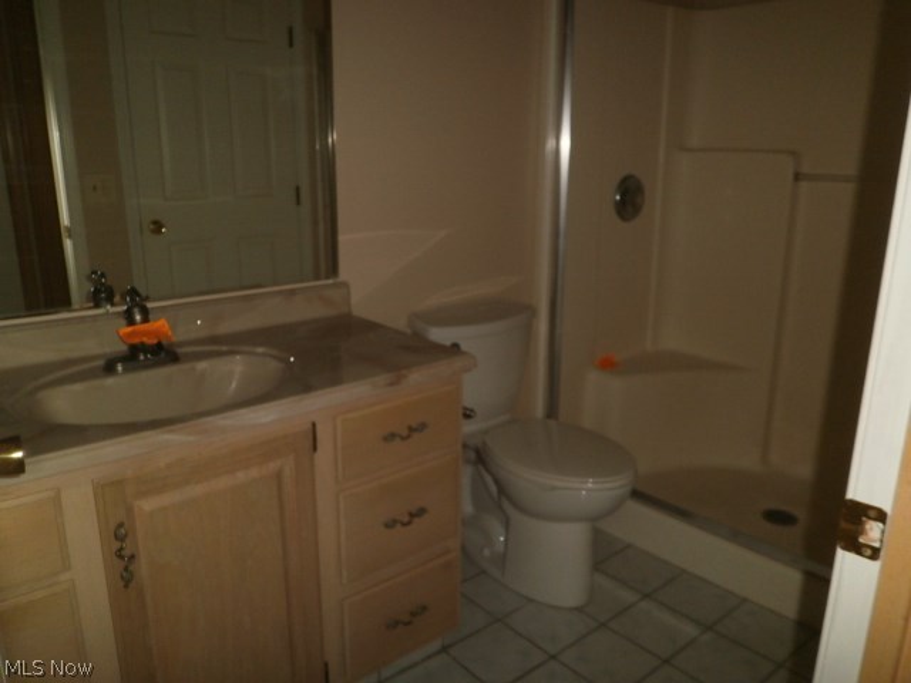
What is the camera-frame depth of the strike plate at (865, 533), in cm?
64.4
